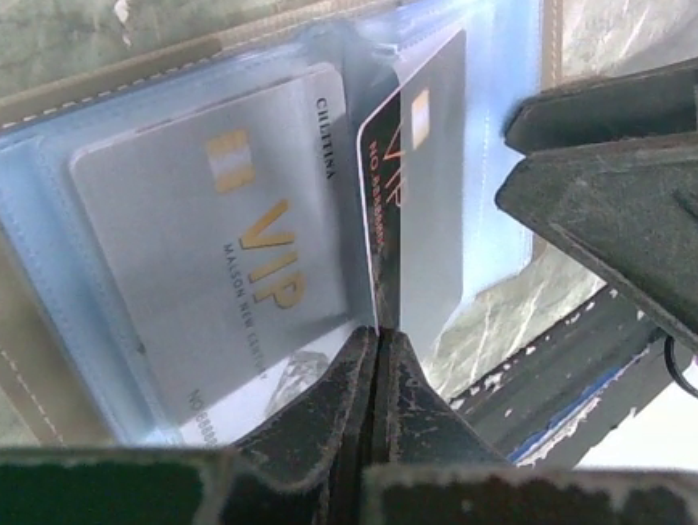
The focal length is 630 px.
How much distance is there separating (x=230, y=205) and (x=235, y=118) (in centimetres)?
1.8

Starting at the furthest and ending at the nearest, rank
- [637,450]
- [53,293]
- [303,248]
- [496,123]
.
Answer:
[637,450] > [496,123] > [303,248] > [53,293]

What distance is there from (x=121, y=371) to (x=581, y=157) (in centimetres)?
10.4

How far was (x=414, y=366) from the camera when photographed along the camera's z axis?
4.78 inches

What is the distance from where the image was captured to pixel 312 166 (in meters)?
0.14

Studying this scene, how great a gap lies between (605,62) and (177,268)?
0.15 metres

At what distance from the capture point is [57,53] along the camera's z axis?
10.7cm

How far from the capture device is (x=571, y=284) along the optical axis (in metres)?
0.25

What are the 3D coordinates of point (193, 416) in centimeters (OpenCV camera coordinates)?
(-3.5, 3.5, 14.7)

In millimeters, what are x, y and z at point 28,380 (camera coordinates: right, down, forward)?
(-62, 23, 127)

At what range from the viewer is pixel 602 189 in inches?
4.93

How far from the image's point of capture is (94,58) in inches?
4.35

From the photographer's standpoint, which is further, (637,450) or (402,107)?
(637,450)

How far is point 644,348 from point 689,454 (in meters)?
0.25

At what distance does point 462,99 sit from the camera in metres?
0.16

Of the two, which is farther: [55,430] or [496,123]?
[496,123]

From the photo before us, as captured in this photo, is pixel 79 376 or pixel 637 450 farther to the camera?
pixel 637 450

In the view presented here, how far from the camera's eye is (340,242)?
15.1 centimetres

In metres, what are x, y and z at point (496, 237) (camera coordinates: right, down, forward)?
(0.047, -0.008, 0.199)

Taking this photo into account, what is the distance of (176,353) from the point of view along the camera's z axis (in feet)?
0.46

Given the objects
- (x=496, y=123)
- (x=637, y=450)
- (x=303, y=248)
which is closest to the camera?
(x=303, y=248)

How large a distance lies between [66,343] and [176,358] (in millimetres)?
22

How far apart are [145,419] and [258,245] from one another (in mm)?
46
